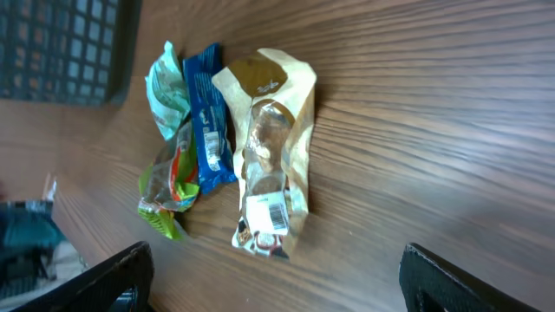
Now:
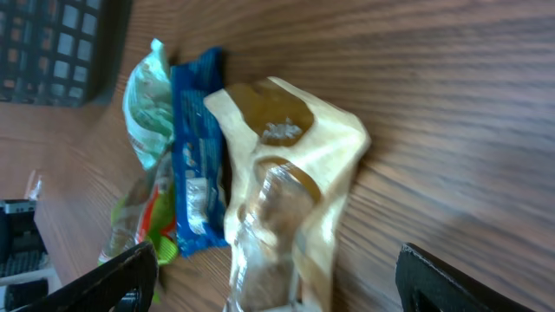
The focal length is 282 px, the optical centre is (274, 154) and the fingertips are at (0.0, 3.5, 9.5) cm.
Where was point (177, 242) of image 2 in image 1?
[199, 181]
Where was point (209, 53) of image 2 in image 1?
[211, 46]
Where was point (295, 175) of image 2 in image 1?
[277, 108]
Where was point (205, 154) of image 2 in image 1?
[215, 116]
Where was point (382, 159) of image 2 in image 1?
[331, 97]
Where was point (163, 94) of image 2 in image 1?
[177, 81]
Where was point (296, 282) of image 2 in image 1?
[284, 178]
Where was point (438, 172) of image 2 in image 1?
[363, 98]
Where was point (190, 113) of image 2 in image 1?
[202, 89]
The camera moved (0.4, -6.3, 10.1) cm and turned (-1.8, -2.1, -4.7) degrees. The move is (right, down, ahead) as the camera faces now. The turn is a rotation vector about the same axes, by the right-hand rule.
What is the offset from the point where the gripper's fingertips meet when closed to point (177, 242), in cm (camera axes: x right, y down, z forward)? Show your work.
In image 1: (199, 181)
Lens distortion: small
With the camera's turn undone = (199, 181) rotated by (1.8, 2.1, 4.7) degrees = (209, 166)
Parallax in y = 166 − 242 = -76 px
Pixels from centre = 166 − 154 = 12 px
Depth = (focal length × move down − pixels from centre × move ahead) / parallax = (282 × (-6.3) − 12 × 10.1) / (-76) = (-1776.6 − 121.2) / (-76) = -1897.8 / (-76) = 25.0 cm
Right of the camera = (x − centre x) × depth / focal length = (177 − 274) × 25.0 / 282 = -8.6 cm
Down from the camera = (y − centre y) × depth / focal length = (242 − 154) × 25.0 / 282 = 7.8 cm
Offset = (right, down, depth) − fingertips = (-8.6, 7.8, 25.0) − (0.0, 3.5, 9.5) = (-8.6, 4.3, 15.5) cm
Between the fingers? no
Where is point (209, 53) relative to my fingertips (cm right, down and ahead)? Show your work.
In image 1: (211, 46)
Lens distortion: small
With the camera's turn undone = (211, 46) rotated by (1.8, 2.1, 4.7) degrees = (230, 32)
Parallax in x = 230 − 209 = 21 px
Pixels from centre = 230 − 274 = -44 px
Depth = (focal length × move right − pixels from centre × move ahead) / parallax = (282 × 0.4 − (-44) × 10.1) / 21 = (112.8 − (-444.4)) / 21 = 557.2 / 21 = 26.5 cm
Right of the camera = (x − centre x) × depth / focal length = (209 − 274) × 26.5 / 282 = -6.1 cm
Down from the camera = (y − centre y) × depth / focal length = (53 − 154) × 26.5 / 282 = -9.5 cm
Offset = (right, down, depth) − fingertips = (-6.1, -9.5, 26.5) − (0.0, 3.5, 9.5) = (-6.1, -13.0, 17.0) cm
Between the fingers? no
